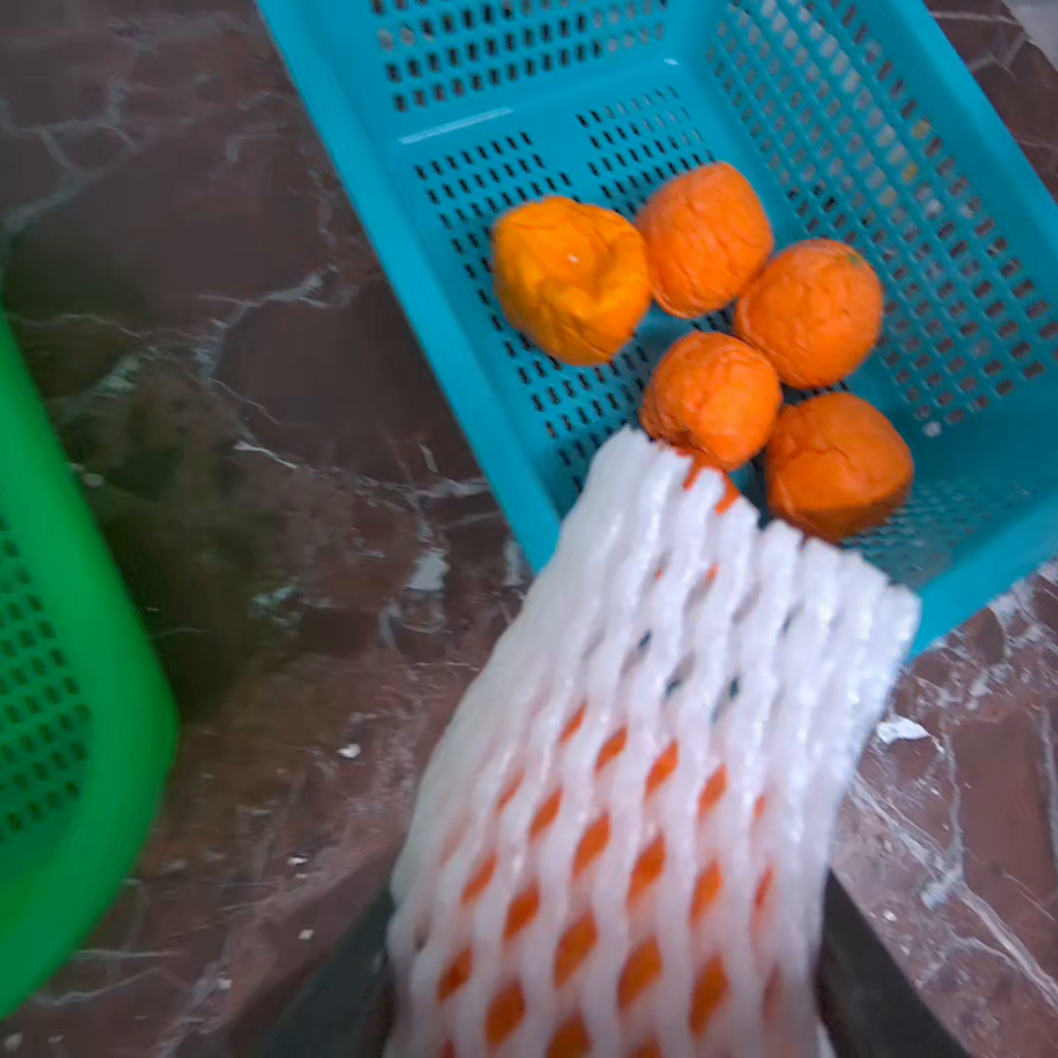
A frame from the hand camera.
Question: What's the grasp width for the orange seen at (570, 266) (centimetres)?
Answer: About 7.1 cm, judging by the image.

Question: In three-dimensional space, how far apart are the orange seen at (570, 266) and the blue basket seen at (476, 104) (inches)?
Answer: Just about 5.3 in.

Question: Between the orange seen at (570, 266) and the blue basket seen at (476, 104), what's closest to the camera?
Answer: The nearer one is the orange.

